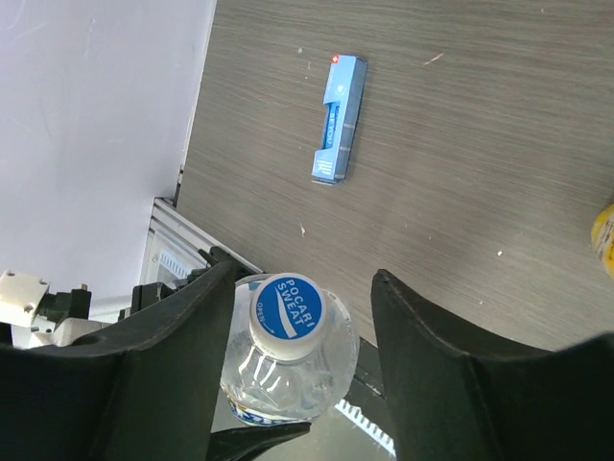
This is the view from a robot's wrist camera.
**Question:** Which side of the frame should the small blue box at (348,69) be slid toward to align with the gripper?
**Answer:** Left

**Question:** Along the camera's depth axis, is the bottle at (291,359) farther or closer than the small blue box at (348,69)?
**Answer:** Closer

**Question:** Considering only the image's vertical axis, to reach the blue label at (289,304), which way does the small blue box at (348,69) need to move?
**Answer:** Down

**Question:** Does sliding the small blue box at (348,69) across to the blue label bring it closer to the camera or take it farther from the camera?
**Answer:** Closer

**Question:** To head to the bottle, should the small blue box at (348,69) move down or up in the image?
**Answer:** Down

